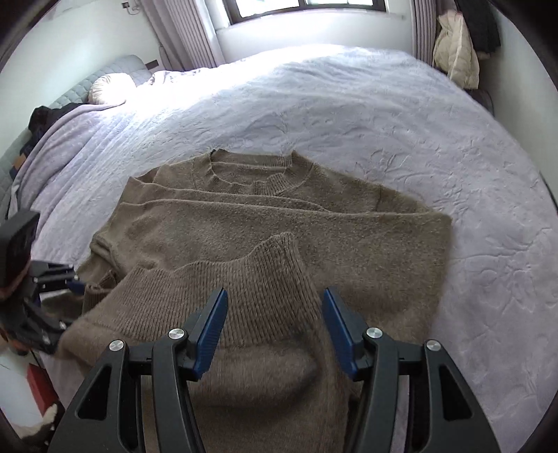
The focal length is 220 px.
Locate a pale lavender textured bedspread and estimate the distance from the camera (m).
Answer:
[384,122], 0.235 m

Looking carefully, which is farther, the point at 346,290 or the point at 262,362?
the point at 346,290

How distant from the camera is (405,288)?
11.3 centimetres

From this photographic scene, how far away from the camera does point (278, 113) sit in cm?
30.9

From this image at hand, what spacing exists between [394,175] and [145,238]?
10.55 inches

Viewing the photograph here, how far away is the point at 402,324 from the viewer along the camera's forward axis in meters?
0.10

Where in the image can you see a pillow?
[107,87]

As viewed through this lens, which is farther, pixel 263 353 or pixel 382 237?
pixel 382 237

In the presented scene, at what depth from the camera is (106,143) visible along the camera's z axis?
25.93 inches

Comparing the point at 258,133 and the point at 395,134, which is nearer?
the point at 395,134

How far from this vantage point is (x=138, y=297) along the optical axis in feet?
0.44

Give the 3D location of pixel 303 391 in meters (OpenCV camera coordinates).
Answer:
(0.016, 0.083, 0.094)

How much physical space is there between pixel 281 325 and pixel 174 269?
108mm

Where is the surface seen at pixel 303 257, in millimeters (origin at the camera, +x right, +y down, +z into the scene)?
(21, 14, 149)

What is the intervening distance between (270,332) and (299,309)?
22mm

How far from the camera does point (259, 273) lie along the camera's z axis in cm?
13.0

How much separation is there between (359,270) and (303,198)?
0.09 meters

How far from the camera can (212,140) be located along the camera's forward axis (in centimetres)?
32.2

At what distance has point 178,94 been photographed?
739mm
